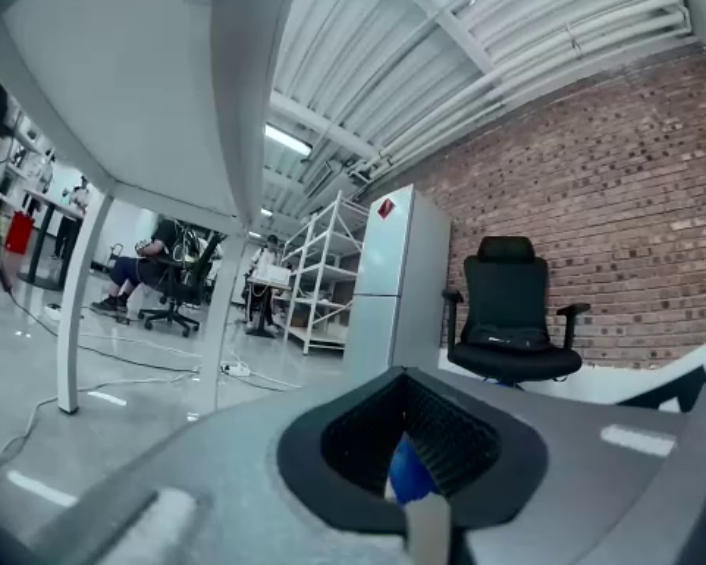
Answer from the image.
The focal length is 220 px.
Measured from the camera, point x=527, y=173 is 46.5 inches away.
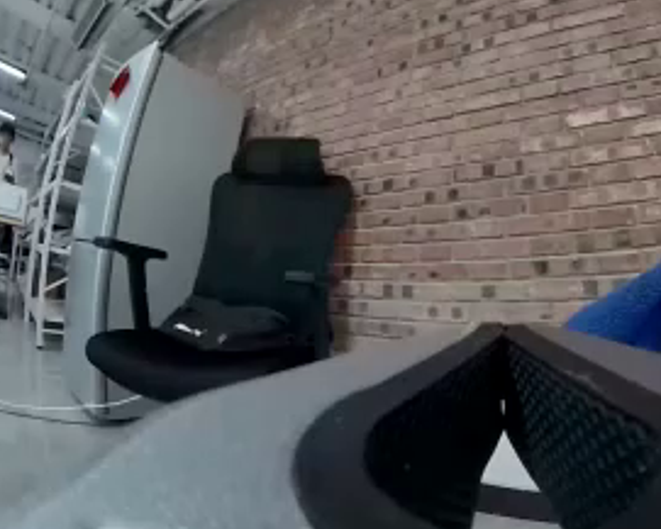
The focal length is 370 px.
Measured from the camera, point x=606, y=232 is 29.0 inches away.
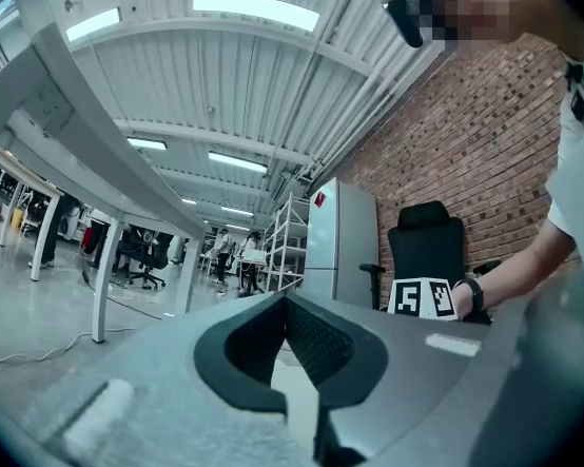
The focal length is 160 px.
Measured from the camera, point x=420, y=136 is 42.2 inches away.
